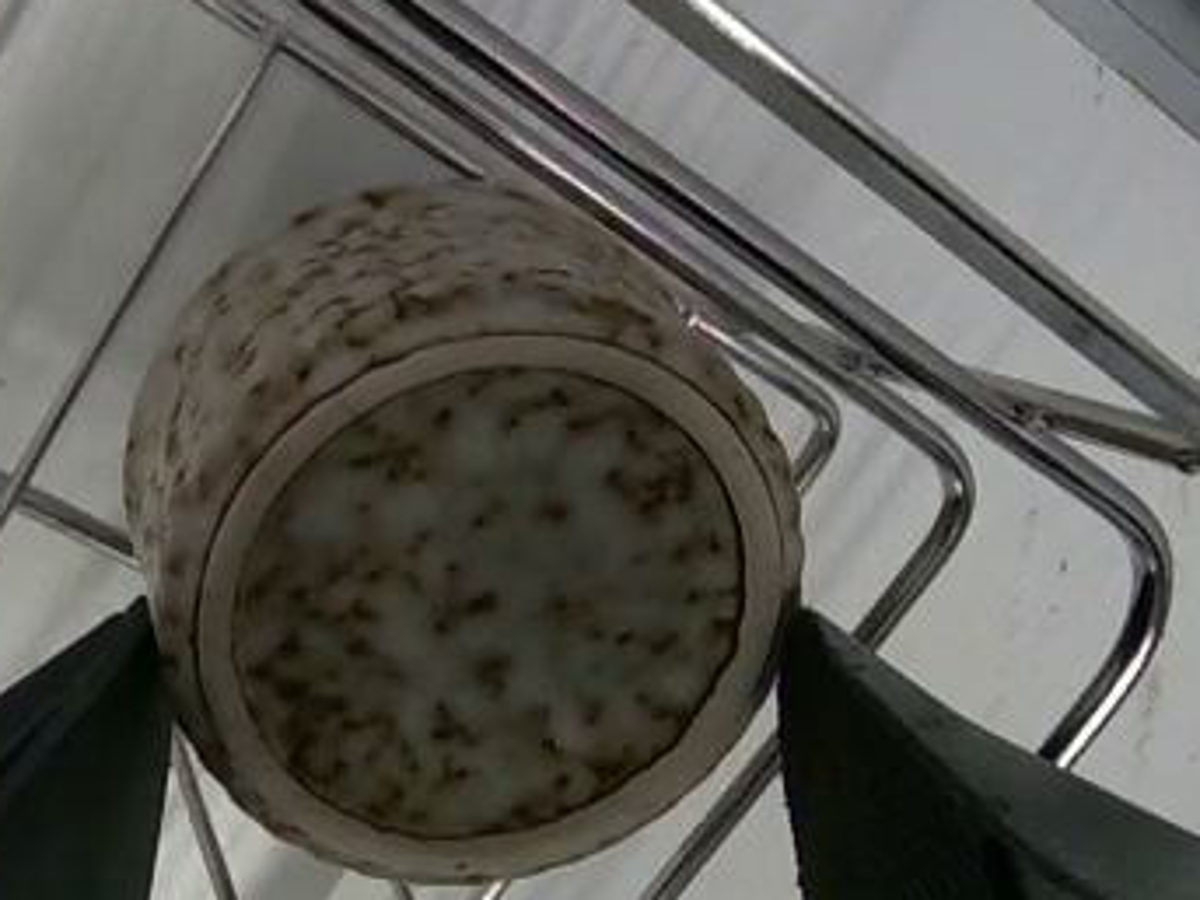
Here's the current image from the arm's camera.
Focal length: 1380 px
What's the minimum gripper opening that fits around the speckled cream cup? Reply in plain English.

About 6.3cm.

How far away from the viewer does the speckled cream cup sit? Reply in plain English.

13.2cm or so.

